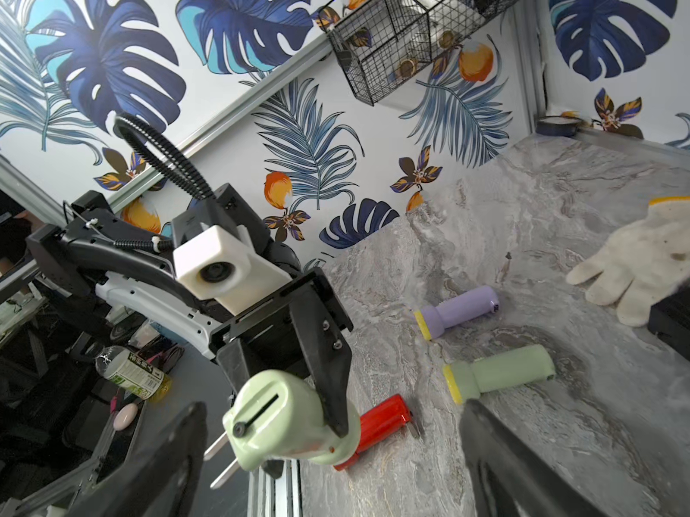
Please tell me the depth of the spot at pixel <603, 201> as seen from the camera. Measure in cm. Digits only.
48.5
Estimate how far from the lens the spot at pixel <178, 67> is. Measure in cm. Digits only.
53.6
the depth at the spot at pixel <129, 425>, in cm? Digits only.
67.5
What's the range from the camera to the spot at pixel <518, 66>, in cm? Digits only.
67.1
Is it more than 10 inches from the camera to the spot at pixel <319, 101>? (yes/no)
Yes
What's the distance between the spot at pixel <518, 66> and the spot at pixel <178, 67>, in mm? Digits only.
733
